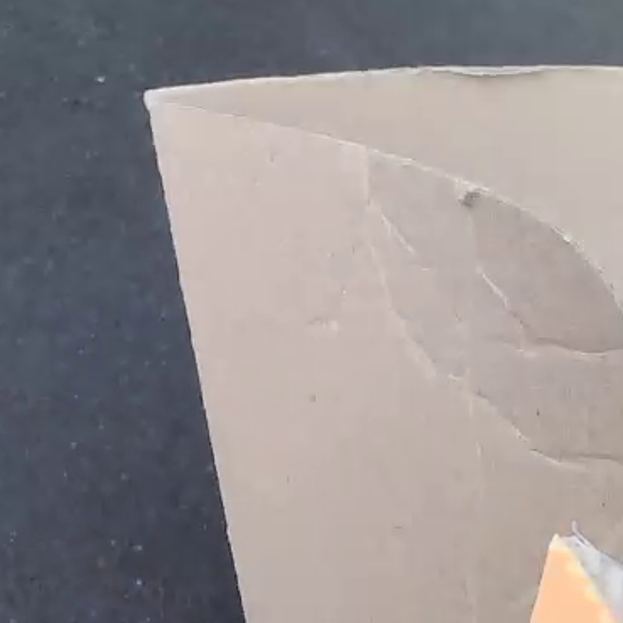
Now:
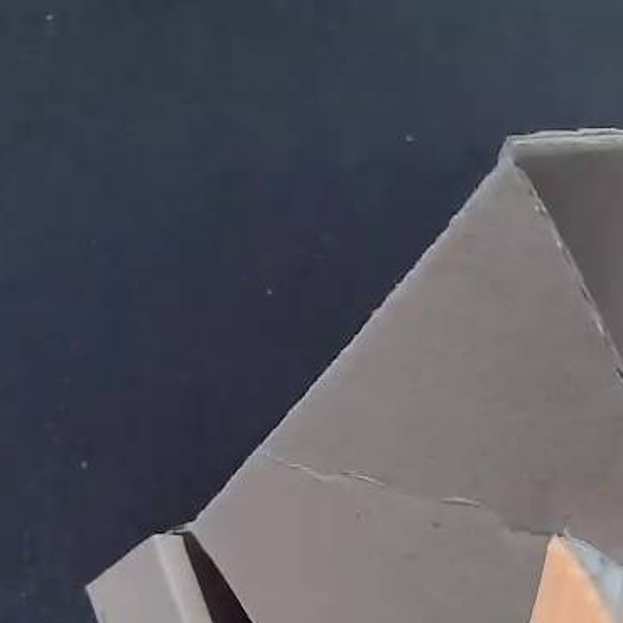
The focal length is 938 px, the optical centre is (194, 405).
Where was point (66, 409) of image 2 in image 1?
[119, 526]
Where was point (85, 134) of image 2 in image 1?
[137, 222]
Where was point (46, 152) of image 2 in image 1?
[97, 243]
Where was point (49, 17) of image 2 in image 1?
[98, 86]
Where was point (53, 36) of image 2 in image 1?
[102, 108]
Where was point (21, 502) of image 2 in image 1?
out of view
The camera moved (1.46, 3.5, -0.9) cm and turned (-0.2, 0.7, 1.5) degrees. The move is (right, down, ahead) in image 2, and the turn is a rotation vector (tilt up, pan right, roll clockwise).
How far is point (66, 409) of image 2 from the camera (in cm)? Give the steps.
Match in image 1: (119, 526)
Lens distortion: small
Corrected for the turn = (119, 526) rotated by (0.2, -0.7, -1.5) degrees = (111, 525)
Disparity in y = 525 - 409 = 116 px
Pixels from centre = 525 - 405 = 120 px
Depth = (focal length · move down - pixels from centre · move ahead) / disparity = (938 · 3.5 - 120 · (-0.9)) / 116 = (3283 - (-108)) / 116 = 3391 / 116 = 29.2 cm
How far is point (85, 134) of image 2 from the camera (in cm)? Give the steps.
Match in image 1: (137, 222)
Lens distortion: too large to triangulate
Depth by eye ≈ 32.6 cm
